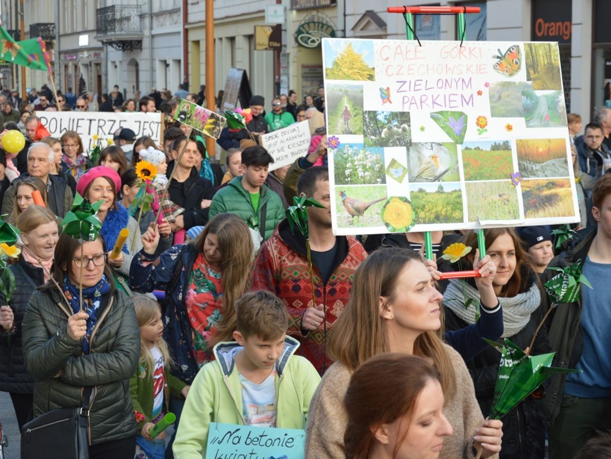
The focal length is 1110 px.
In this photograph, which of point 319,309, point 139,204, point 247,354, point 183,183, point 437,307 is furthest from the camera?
point 183,183

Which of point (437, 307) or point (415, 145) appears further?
point (415, 145)

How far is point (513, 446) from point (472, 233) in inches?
39.6

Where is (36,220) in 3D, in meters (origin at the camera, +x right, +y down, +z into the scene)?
(-1.48, -0.05, 6.10)

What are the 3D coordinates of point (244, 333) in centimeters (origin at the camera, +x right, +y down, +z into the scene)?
(-24, 41, 439)

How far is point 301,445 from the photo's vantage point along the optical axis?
4168mm

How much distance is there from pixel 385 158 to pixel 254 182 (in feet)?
11.8

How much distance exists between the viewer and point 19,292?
575 cm

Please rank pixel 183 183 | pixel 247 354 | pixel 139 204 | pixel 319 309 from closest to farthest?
pixel 247 354 → pixel 319 309 → pixel 139 204 → pixel 183 183

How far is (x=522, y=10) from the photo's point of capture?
65.4ft

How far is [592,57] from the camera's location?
61.0 feet

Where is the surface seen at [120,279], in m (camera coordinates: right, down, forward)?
(-1.11, 0.30, 6.63)

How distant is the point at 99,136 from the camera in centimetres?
1515

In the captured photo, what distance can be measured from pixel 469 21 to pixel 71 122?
9559 mm

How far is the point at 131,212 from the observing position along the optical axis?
7.83 meters

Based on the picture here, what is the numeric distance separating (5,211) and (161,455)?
3.54 metres

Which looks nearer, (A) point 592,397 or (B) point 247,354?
(B) point 247,354

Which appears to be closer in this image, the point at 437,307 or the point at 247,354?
the point at 437,307

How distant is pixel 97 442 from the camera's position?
5006 mm

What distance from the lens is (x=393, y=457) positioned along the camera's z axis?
301 cm

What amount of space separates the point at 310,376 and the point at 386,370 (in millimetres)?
1473

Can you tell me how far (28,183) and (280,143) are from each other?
3.82 meters

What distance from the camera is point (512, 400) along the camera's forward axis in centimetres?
367
